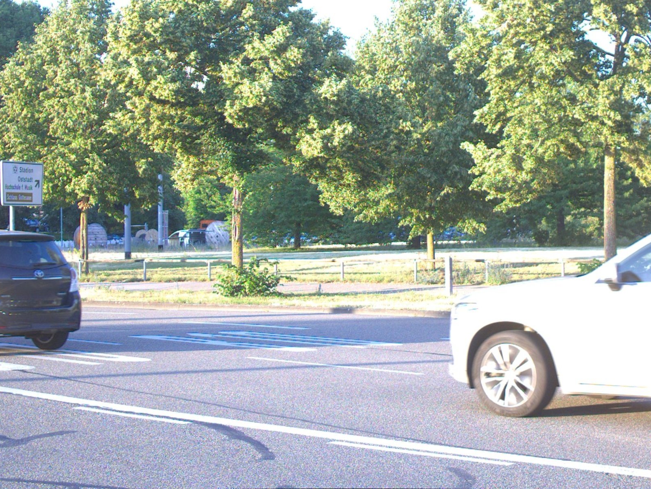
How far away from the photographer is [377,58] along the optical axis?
39262 millimetres

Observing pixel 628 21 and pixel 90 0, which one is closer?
pixel 628 21

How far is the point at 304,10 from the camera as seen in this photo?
3373 cm

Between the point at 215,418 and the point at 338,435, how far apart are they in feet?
4.53

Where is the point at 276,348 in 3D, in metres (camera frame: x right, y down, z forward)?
(-0.68, 1.41, 19.14)

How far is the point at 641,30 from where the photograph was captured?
82.0 ft

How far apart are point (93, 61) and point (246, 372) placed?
31.0 meters

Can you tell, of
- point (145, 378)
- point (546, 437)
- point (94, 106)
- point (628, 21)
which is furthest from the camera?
point (94, 106)

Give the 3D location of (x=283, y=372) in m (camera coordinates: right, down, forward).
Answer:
(-0.47, 1.42, 15.61)

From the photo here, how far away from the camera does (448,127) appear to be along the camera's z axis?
38.5m

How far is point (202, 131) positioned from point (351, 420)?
21732 mm

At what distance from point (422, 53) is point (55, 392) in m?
27.3

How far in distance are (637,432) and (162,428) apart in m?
3.76

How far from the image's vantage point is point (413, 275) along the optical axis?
4023 centimetres

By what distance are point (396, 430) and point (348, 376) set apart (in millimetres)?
4252

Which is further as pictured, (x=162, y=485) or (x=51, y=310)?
(x=51, y=310)

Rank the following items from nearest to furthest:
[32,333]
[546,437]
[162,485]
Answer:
[162,485]
[546,437]
[32,333]

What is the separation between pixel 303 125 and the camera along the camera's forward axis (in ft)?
107

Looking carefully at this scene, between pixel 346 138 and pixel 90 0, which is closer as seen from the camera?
pixel 346 138

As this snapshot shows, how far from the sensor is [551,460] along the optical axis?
959 cm

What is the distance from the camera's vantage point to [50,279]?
56.4ft

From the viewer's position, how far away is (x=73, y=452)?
9.85m

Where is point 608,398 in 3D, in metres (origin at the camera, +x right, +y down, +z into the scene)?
(2.27, 1.22, 11.12)
